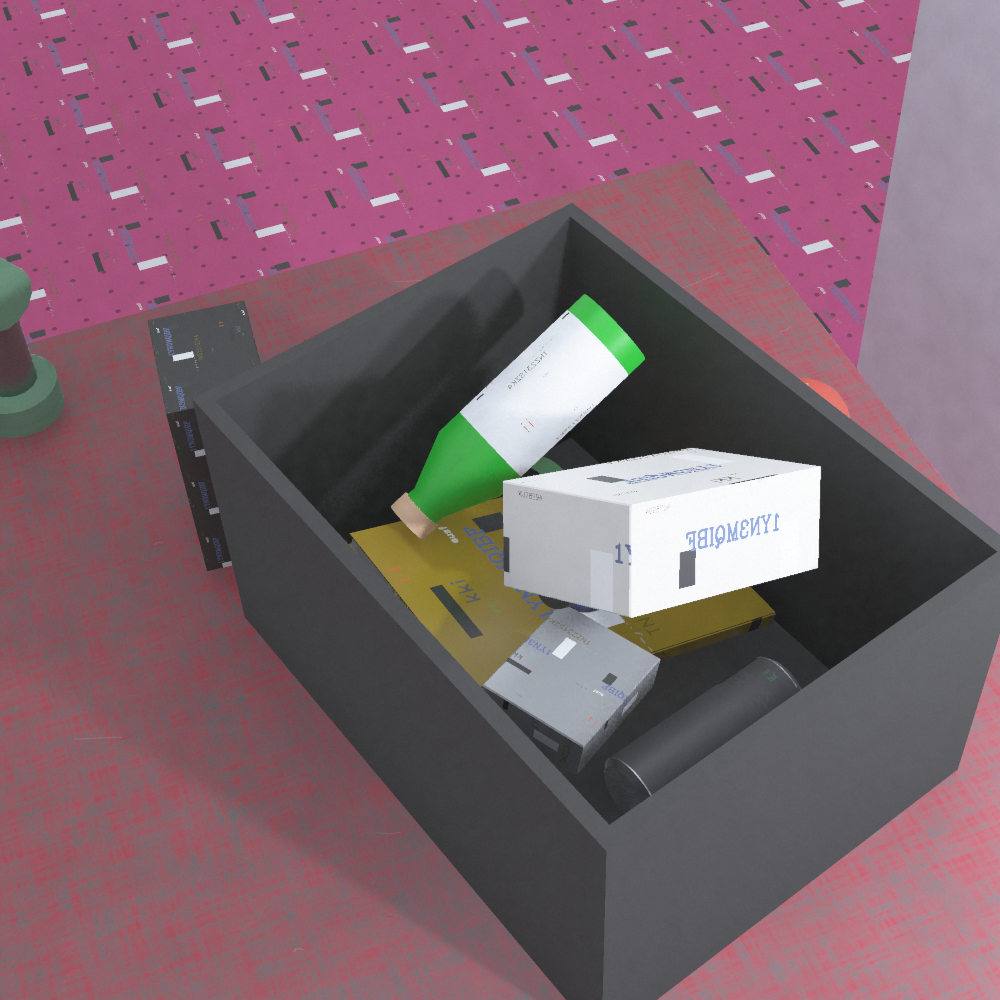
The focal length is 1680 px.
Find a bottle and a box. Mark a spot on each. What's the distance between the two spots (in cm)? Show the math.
Bottle: at (521, 414), depth: about 104.4 cm
Box: at (660, 529), depth: about 87.8 cm
Offset in the image plane: about 9.8 cm
Depth offset = 104.4 - 87.8 = 16.6 cm
Straight-line distance = sqrt(offset in the image plane^2 + depth offset^2) = sqrt(9.8^2 + 16.6^2) = 19.3 cm
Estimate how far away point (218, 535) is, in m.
1.206
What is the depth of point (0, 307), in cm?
123.8
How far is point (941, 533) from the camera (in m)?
0.970
